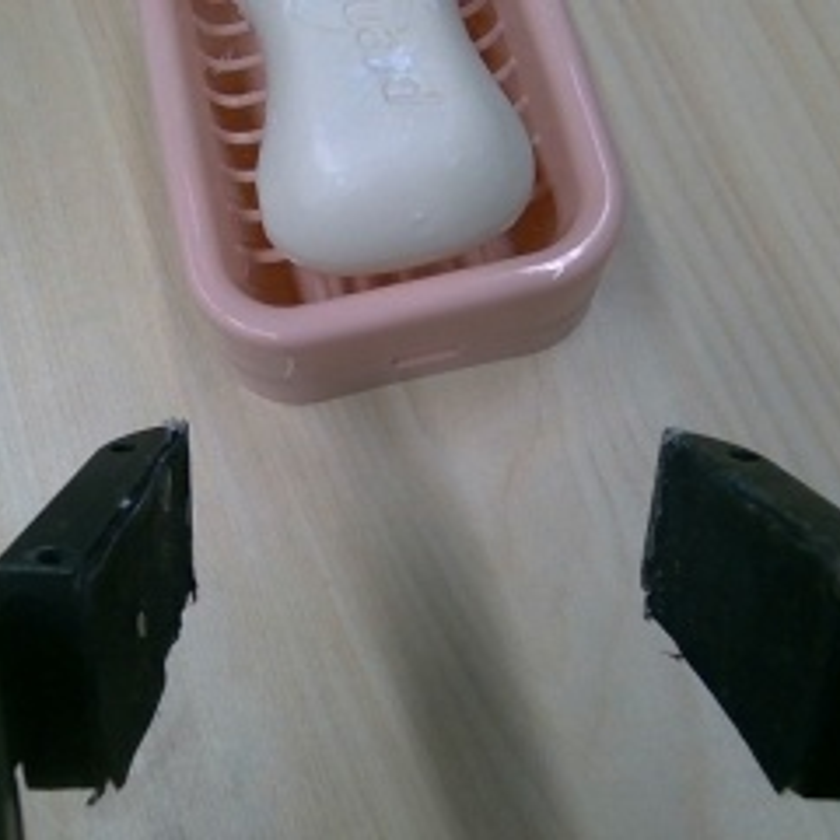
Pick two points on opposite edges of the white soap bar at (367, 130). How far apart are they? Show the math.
Physical size ≈ 4.5 cm
Opposite edges: (264, 141), (515, 115)
Size in the image = √((515 − 264)² + (141 − 115)²) = 252 px
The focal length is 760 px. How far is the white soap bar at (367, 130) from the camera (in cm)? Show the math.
Distance = focal length × physical size ÷ size in the image = 760 × 4.5 ÷ 252 = 13.6 cm
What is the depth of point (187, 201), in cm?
14.4
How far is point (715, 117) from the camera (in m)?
0.179
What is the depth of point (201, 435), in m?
0.167
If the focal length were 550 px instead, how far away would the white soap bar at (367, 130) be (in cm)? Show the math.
Distance = focal length × physical size ÷ size in the image = 550 × 4.5 ÷ 252 = 9.8 cm
